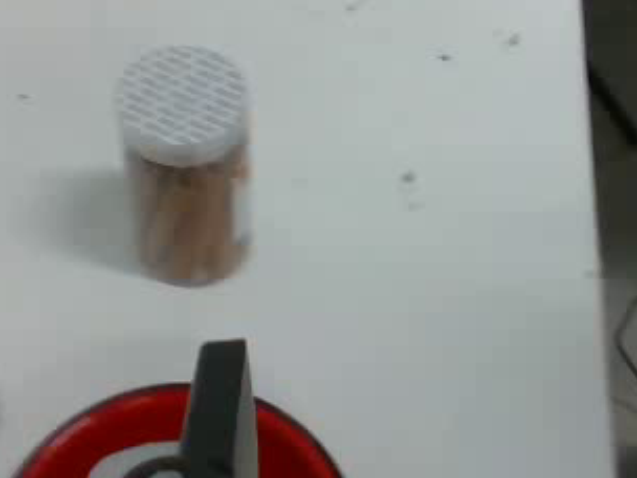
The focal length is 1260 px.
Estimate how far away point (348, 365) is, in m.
0.650
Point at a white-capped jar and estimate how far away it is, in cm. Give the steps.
Position in the image: (183, 101)
Opposite edges: (126, 165), (248, 165)
Size in the image = 248 − 126 = 122 px
Physical size ≈ 5.9 cm
Depth = focal length × physical size ÷ size in the image = 1260 × 5.9 ÷ 122 = 60.9 cm
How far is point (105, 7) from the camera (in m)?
0.796
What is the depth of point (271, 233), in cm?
69.7
